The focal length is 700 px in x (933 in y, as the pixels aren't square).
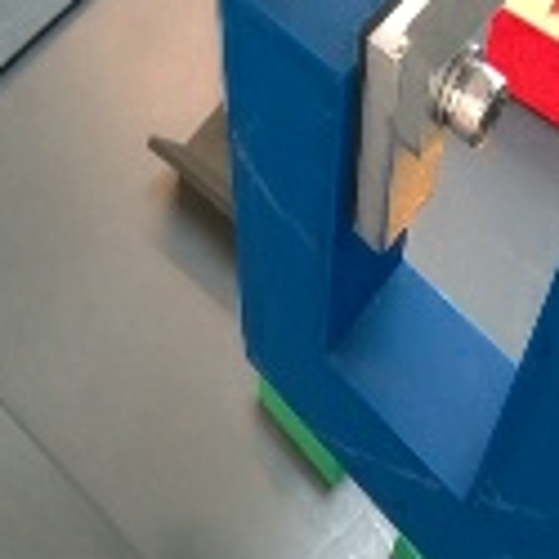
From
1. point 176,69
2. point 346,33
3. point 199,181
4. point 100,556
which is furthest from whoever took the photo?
point 176,69

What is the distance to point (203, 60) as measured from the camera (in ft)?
1.732

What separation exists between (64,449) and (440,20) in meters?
0.342

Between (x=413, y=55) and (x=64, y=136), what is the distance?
430 millimetres

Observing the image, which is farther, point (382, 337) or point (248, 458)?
point (248, 458)

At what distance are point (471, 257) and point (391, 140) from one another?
0.346 metres

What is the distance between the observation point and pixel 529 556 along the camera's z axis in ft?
0.460

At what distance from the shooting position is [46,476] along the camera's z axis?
1.229 feet

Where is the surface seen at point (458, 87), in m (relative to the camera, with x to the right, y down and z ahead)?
(0.028, -0.023, 0.110)

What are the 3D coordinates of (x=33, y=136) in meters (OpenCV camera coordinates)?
(-0.175, -0.077, 0.499)

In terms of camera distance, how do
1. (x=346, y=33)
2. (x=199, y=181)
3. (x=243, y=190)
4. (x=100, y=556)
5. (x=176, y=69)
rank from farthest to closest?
(x=176, y=69) > (x=199, y=181) > (x=100, y=556) > (x=243, y=190) > (x=346, y=33)

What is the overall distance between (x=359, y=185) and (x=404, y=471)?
0.057m

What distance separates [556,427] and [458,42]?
50 millimetres

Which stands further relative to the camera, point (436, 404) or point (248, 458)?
point (248, 458)

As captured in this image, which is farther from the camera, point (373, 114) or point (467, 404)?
point (467, 404)

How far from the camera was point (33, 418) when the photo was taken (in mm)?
407

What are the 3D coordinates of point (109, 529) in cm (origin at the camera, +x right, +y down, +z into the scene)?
(-9.0, 9.9, 36.8)

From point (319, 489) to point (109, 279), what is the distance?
0.169 m

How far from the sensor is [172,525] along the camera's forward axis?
379 mm

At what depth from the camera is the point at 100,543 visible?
0.357 metres

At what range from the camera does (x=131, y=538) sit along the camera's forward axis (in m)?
0.377

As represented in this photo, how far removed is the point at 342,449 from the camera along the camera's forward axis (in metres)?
0.183

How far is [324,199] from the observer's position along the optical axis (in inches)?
5.25
